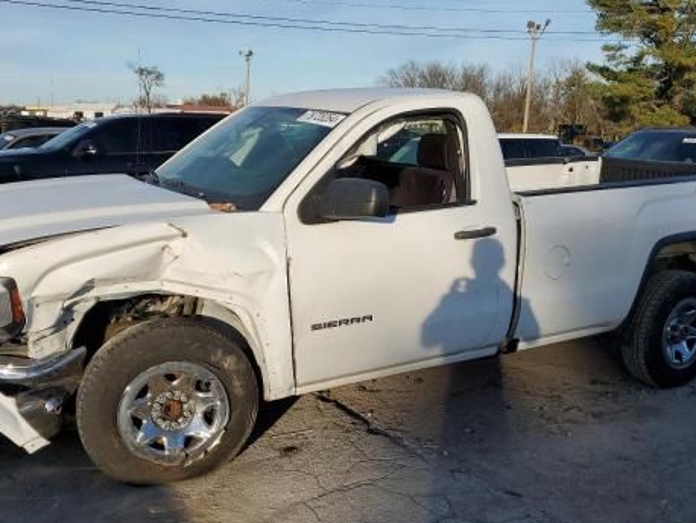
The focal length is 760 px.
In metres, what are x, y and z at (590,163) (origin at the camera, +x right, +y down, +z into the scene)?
(2.15, -0.87, 6.76)

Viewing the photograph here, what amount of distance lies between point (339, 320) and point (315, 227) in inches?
19.7

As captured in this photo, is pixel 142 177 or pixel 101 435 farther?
pixel 142 177

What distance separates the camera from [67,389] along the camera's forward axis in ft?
11.4

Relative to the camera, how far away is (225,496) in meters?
3.70

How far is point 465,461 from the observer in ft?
13.6

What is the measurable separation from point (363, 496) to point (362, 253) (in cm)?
124

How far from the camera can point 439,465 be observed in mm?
4097

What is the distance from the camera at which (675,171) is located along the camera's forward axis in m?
6.22

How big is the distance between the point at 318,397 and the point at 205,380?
150cm

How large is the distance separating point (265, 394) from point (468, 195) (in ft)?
5.32

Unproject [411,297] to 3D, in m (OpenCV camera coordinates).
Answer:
(0.34, 0.20, 4.11)

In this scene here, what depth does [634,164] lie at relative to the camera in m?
6.42

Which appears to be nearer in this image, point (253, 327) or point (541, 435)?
point (253, 327)

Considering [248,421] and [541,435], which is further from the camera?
[541,435]

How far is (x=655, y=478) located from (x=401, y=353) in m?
1.52

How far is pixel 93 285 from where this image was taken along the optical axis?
3380mm

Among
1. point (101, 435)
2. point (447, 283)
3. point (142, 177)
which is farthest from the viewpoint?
point (142, 177)

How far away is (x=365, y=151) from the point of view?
4.85 m

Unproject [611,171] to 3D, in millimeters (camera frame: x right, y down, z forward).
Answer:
(2319, -792, 6703)

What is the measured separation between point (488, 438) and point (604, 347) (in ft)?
7.35

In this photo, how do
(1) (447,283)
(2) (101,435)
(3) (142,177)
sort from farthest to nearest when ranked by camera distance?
(3) (142,177) > (1) (447,283) > (2) (101,435)

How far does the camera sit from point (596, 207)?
15.6 feet
